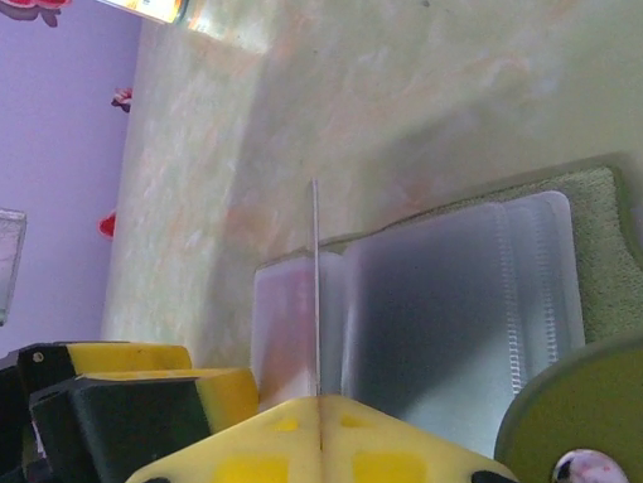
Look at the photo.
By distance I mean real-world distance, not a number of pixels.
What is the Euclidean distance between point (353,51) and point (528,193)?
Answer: 0.098 meters
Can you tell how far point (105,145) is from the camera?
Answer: 0.643 meters
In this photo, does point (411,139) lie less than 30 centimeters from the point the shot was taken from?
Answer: yes
